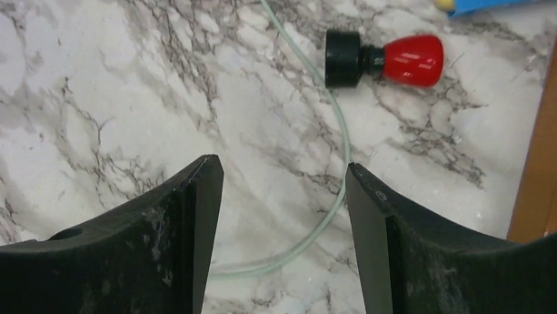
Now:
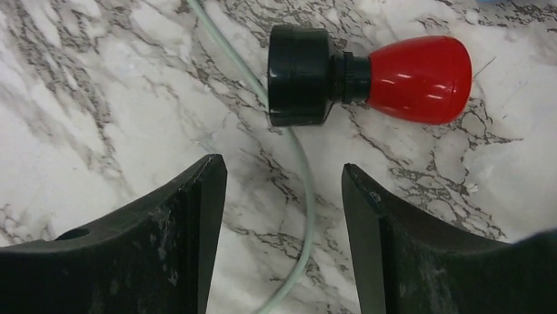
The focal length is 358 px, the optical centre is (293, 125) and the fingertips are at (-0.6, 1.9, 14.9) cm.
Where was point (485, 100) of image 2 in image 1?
[460, 80]
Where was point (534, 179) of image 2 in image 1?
[499, 133]
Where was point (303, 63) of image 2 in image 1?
[345, 48]
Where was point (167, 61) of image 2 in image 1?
[257, 58]
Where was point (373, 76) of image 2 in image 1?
[386, 58]
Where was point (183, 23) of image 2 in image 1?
[269, 35]
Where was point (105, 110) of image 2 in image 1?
[214, 90]
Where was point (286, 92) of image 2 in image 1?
[335, 66]
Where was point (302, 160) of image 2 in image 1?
[342, 121]
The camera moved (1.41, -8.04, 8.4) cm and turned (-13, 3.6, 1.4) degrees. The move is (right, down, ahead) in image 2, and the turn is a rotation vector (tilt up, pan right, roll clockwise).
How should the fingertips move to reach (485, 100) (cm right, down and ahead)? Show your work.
Match in image 1: (460, 80)
Lens distortion: small
Corrected for the turn = (460, 80) rotated by (13, -3.6, -1.4) degrees = (440, -8)
Shift in y = -8 - 100 = -108 px
Pixels from centre = -8 - 125 = -133 px
Depth = (focal length * move down - pixels from centre * move ahead) / shift = (358 * (-8.04) - (-133) * 8.4) / (-108) = (-2878.32 - (-1117.2)) / (-108) = -1761.12 / (-108) = 16.3 cm
Right of the camera: about 8.9 cm
Down from the camera: about -1.1 cm
From the fingertips = (right, down, depth) - fingertips = (8.9, -1.1, 16.3) - (-0.6, 1.9, 14.9) = (9.5, -3.0, 1.4) cm
Would closing now pinch that exact spot? no
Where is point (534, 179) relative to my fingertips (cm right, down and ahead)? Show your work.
Match in image 1: (499, 133)
Lens distortion: small
Corrected for the turn = (499, 133) rotated by (13, -3.6, -1.4) degrees = (473, 47)
Shift in y = 47 - 179 = -132 px
Pixels from centre = 47 - 125 = -78 px
Depth = (focal length * move down - pixels from centre * move ahead) / shift = (358 * (-8.04) - (-78) * 8.4) / (-132) = (-2878.32 - (-655.2)) / (-132) = -2223.12 / (-132) = 16.8 cm
Right of the camera: about 11.5 cm
Down from the camera: about 2.6 cm
From the fingertips = (right, down, depth) - fingertips = (11.5, 2.6, 16.8) - (-0.6, 1.9, 14.9) = (12.1, 0.7, 1.9) cm
Would closing now pinch that exact spot? no
